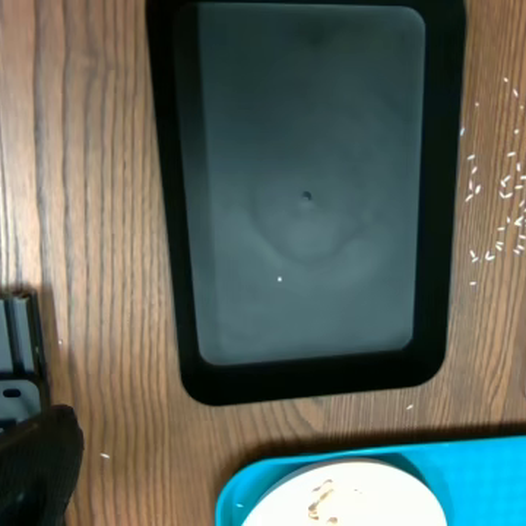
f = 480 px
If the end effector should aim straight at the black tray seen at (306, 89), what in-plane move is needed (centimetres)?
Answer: left by 0.3 / up by 3.7
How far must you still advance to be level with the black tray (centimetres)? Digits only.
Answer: 26.4
